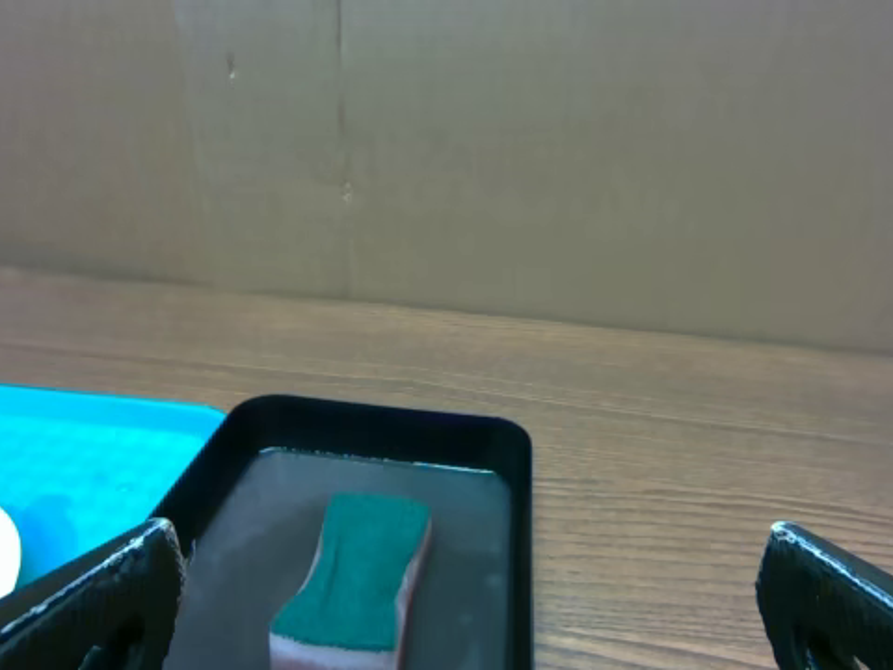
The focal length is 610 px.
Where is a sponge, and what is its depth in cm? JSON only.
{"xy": [337, 626], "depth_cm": 25.3}
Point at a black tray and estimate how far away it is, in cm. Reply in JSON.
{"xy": [320, 427], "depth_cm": 39.2}
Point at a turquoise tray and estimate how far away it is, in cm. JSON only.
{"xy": [73, 456], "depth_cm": 38.0}
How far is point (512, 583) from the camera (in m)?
0.31
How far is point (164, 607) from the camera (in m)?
0.09
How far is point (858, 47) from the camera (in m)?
0.48
